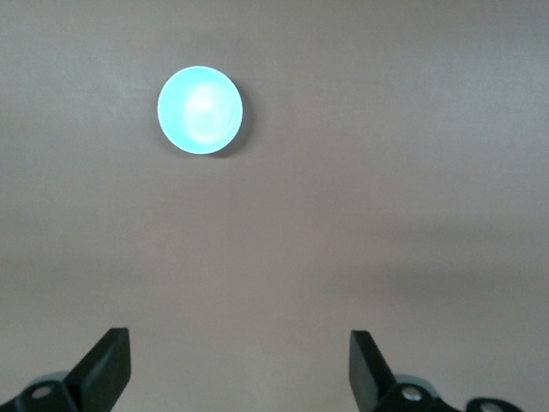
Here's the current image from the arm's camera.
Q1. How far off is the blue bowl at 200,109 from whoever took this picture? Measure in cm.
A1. 55.1 centimetres

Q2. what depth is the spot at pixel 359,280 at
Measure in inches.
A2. 23.6 inches

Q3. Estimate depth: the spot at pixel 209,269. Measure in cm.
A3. 60.3 centimetres

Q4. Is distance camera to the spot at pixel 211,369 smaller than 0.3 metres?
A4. no

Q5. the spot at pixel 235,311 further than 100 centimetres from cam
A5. no

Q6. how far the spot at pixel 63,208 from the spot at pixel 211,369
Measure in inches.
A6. 14.2 inches

